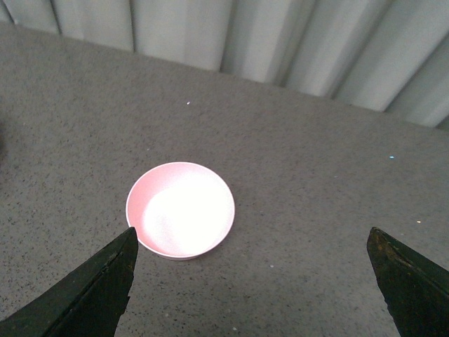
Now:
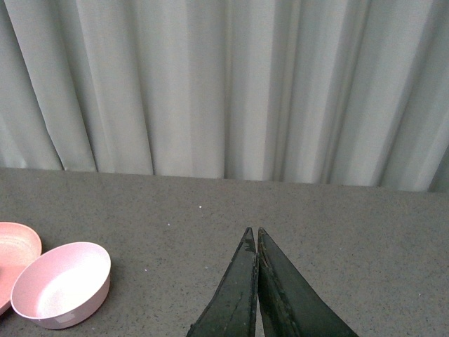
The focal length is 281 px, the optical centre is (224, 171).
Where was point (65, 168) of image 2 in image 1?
[15, 22]
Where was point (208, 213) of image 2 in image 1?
[196, 113]
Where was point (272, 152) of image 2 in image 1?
[283, 50]
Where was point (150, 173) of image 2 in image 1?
[130, 49]
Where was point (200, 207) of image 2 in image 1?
[188, 103]
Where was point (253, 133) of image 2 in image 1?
[267, 20]
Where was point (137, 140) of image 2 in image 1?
[115, 0]
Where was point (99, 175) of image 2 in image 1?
[63, 40]
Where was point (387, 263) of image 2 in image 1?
[379, 199]
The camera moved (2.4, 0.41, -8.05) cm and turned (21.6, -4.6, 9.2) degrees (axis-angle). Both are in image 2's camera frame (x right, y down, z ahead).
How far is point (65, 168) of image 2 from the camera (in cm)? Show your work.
In image 1: (15, 22)
Lens distortion: small
With the camera's turn undone = (15, 22) rotated by (-21.6, 4.6, -9.2) degrees = (55, 171)
Disparity in x = 55 − 65 = -10 px
Pixels from centre = 55 − 224 = -169 px
Depth = (focal length × move right − pixels from centre × move ahead) / disparity = (281 × 2.4 − (-169) × (-8.05)) / (-10) = (674.4 − 1360.45) / (-10) = -686.05 / (-10) = 68.6 cm
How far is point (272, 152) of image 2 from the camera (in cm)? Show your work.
In image 1: (283, 50)
Lens distortion: small
With the camera's turn undone = (283, 50) rotated by (-21.6, 4.6, -9.2) degrees = (290, 152)
Disparity in x = 290 − 272 = 18 px
Pixels from centre = 290 − 224 = 66 px
Depth = (focal length × move right − pixels from centre × move ahead) / disparity = (281 × 2.4 − 66 × (-8.05)) / 18 = (674.4 − (-531.3)) / 18 = 1205.7 / 18 = 67.0 cm
